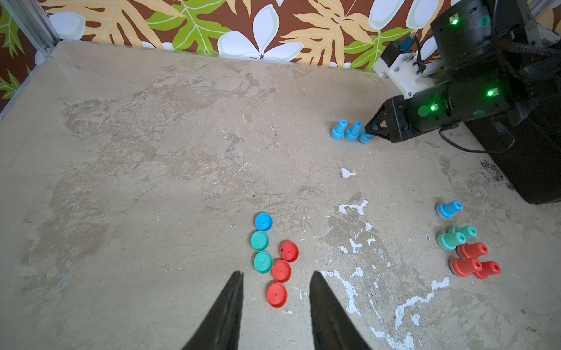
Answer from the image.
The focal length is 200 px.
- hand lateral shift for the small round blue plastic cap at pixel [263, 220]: 0.8 inches to the left
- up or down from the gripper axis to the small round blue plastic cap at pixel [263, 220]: down
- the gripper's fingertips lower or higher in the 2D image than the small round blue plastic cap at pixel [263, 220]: lower
